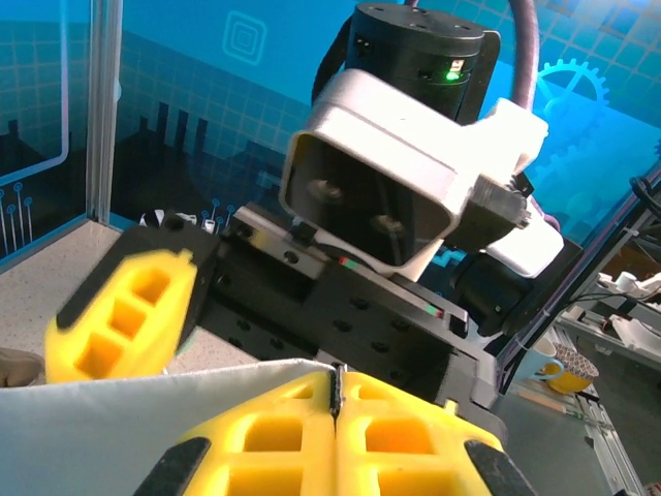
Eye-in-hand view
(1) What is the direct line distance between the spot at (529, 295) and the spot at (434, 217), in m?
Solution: approx. 0.381m
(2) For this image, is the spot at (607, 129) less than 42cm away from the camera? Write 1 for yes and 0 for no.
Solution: 0
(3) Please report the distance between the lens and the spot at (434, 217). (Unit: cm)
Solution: approx. 9.9cm
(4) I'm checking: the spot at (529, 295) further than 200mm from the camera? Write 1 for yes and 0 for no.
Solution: 1
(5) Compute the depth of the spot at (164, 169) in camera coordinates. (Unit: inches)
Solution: approx. 34.9in
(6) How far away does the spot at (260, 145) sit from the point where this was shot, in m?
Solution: approx. 0.818m
